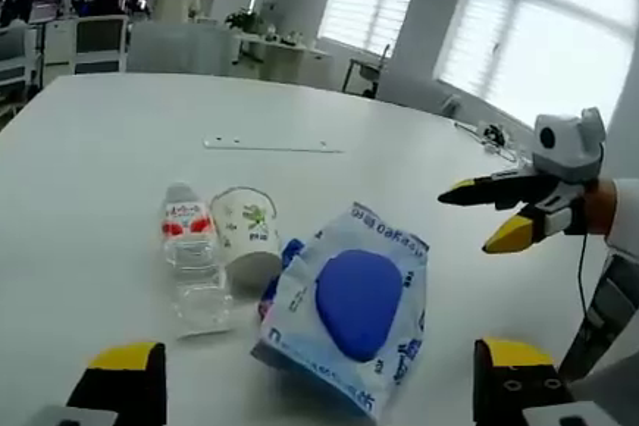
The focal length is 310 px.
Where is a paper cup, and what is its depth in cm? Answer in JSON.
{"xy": [244, 212], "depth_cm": 28.5}
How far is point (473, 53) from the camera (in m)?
2.330
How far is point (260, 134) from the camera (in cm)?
62.1
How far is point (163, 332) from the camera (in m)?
0.218
